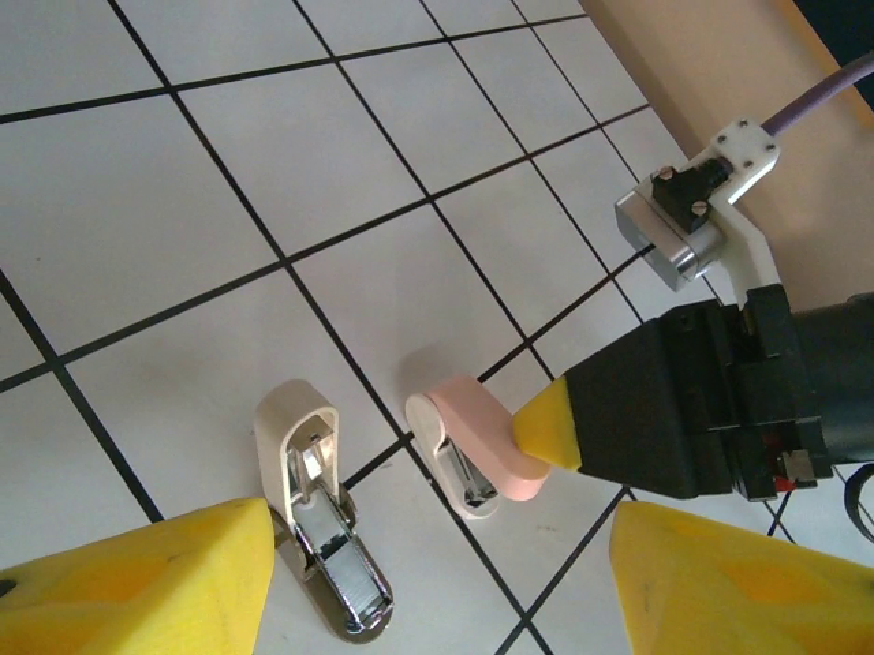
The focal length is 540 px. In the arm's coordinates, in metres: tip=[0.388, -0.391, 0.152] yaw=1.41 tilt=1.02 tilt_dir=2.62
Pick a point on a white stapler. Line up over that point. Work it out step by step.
White stapler: pixel (303, 471)
Spot straight below the gripper: (255, 562)
Offset right in the picture ≈ 0.001 m
Offset up in the picture ≈ 0.025 m
Picture right, in the arm's axes = (cos(yaw), sin(yaw)) = (cos(1.41), sin(1.41)) = (0.160, 0.987)
Picture up, in the arm's axes = (-sin(yaw), cos(yaw)) = (-0.987, 0.160)
Move = offset right · picture right + offset up · picture up = 0.001 · (0.160, 0.987) + 0.025 · (-0.987, 0.160) = (-0.025, 0.005) m
Goal = tip + move = (0.388, -0.391) + (-0.025, 0.005) = (0.363, -0.386) m
Length of the move = √((-0.025)² + 0.005²) = 0.025 m
Lined up to begin with (within 0.02 m)? 0.025 ≥ 0.02, so no
